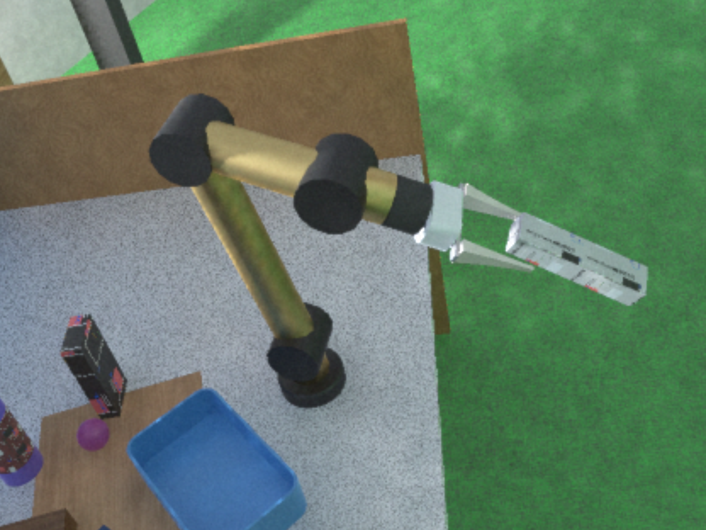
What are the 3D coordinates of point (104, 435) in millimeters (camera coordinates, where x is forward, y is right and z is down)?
(1355, -435, 298)

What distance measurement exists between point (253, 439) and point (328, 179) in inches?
20.91

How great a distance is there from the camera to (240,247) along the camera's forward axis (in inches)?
45.65

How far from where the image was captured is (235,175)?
3.412 ft

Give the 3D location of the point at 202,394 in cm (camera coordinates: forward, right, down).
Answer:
(135.6, -26.1, 22.5)

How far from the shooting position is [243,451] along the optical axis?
1323mm

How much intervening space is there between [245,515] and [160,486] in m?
0.166

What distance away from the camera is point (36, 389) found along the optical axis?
4.972 feet

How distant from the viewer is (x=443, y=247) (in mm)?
1032

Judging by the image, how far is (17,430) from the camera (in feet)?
4.292

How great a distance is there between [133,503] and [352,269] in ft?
2.036

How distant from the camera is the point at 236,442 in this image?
1338 millimetres

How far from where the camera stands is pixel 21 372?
1.558 metres

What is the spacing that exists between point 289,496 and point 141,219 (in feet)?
3.059
